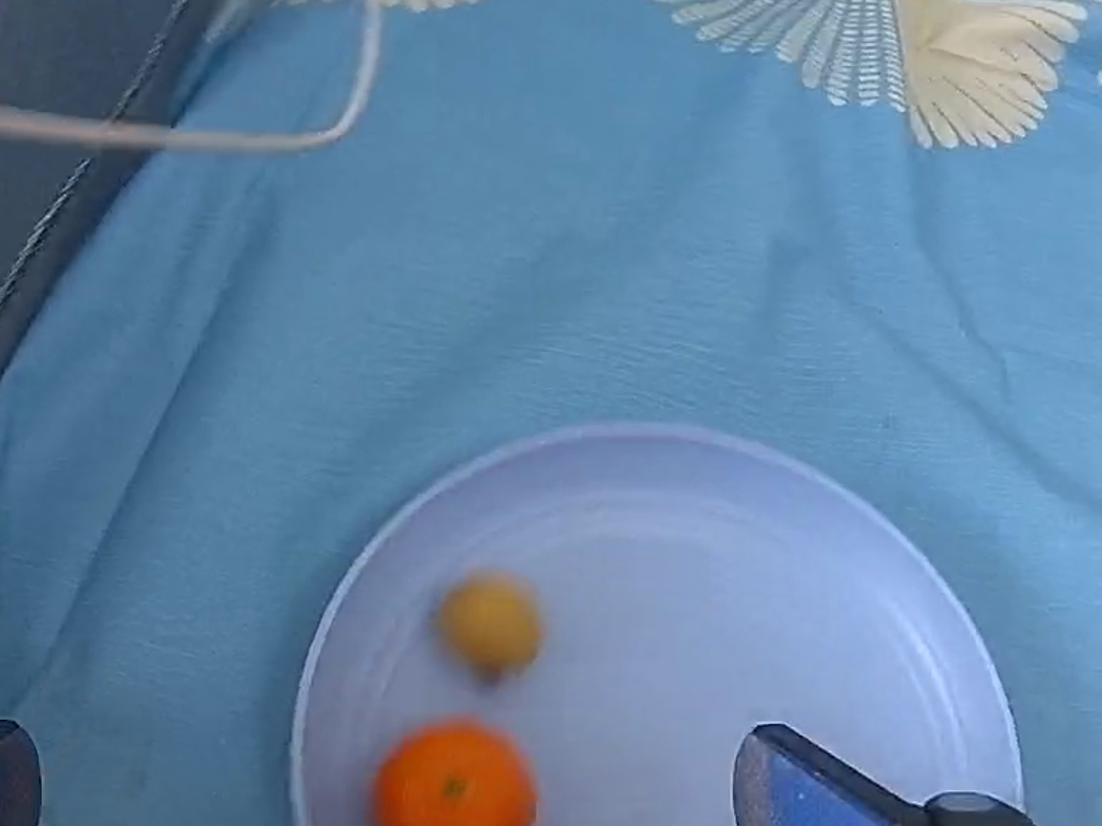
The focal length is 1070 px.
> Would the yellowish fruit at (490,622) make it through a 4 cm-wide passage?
yes
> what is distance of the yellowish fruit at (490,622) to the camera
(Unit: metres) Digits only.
0.270
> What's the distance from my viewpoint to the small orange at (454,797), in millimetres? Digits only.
231
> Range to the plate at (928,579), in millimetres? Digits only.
277
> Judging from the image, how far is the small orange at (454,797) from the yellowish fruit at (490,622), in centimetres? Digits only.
5.3
